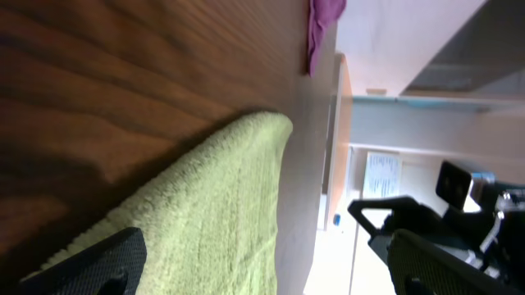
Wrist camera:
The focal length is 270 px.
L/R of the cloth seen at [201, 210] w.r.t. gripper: left
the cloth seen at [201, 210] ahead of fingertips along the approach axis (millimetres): 64
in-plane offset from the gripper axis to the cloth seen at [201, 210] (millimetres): left by 39; down by 38
